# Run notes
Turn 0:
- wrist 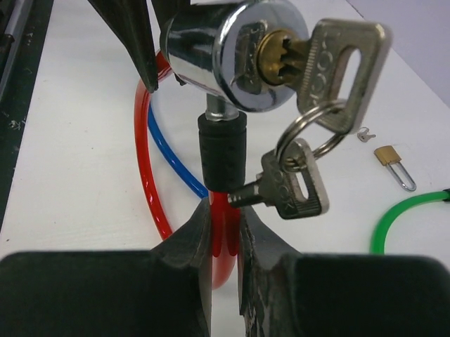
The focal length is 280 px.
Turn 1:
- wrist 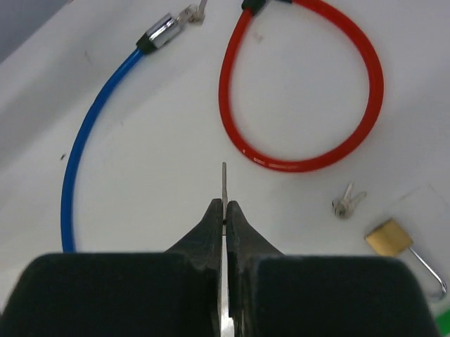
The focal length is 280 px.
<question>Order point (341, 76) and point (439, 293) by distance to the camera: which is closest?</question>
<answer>point (439, 293)</answer>
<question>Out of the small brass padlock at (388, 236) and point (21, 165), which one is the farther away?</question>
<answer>point (21, 165)</answer>
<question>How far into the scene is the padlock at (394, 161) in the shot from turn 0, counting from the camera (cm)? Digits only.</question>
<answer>39.1</answer>
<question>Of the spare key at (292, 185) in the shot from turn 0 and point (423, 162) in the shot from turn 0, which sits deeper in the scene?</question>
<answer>point (423, 162) in the shot from turn 0</answer>
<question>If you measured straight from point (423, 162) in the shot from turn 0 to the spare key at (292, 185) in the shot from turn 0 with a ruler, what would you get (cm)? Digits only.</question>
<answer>43.1</answer>
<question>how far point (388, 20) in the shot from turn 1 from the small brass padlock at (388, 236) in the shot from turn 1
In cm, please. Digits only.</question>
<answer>21.7</answer>
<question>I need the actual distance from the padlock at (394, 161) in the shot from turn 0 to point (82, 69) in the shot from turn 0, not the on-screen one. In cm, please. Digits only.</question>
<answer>46.7</answer>
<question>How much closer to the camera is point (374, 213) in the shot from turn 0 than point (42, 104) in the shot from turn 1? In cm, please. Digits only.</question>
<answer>8.6</answer>
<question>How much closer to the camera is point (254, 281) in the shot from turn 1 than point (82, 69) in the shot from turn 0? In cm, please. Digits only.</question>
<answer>35.7</answer>
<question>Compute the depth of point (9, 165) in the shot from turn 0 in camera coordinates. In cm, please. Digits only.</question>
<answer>29.6</answer>
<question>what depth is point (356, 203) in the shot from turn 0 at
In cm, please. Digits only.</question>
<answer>34.3</answer>
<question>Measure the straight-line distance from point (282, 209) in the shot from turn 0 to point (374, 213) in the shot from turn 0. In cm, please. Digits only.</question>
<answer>30.4</answer>
